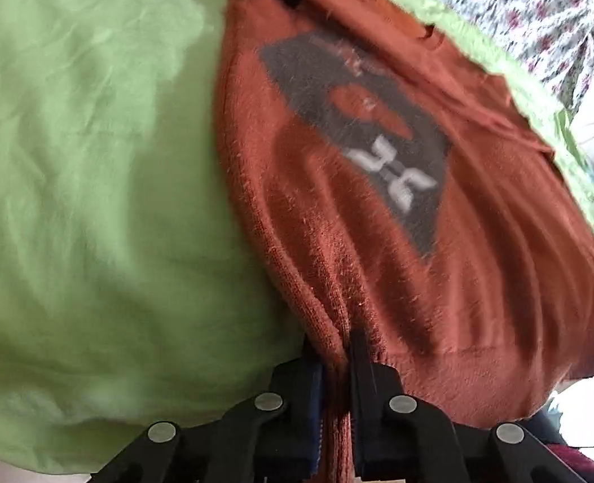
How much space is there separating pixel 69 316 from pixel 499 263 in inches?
9.82

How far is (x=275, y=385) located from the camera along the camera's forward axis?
9.0 centimetres

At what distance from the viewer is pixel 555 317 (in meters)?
0.219

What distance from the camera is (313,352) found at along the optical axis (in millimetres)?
106

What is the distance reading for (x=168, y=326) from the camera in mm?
104

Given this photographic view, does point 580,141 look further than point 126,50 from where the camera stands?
Yes

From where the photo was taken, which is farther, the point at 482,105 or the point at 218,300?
the point at 482,105

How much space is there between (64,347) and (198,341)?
4.5 centimetres

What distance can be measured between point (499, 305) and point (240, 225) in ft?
0.557

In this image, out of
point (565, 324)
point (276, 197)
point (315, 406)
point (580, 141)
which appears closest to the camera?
point (315, 406)

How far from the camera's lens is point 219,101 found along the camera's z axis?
0.155 meters

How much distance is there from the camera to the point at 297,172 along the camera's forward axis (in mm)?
150

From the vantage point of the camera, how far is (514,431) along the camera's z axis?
6.0cm

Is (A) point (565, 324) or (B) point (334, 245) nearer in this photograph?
(B) point (334, 245)

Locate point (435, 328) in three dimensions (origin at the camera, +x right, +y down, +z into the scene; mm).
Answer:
(63, 40, 148)

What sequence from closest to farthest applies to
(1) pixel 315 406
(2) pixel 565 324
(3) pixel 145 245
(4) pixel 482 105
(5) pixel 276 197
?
(1) pixel 315 406 < (3) pixel 145 245 < (5) pixel 276 197 < (2) pixel 565 324 < (4) pixel 482 105

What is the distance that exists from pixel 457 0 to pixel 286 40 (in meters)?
0.674

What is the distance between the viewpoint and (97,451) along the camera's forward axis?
0.078 m

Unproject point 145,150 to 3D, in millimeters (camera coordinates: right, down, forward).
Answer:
(-62, -36, 128)

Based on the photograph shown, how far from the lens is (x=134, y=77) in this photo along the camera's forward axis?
0.473ft

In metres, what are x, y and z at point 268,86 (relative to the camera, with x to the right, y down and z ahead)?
(-0.017, -0.084, 0.177)

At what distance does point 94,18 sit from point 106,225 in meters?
0.148

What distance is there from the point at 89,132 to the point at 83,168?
0.75 inches
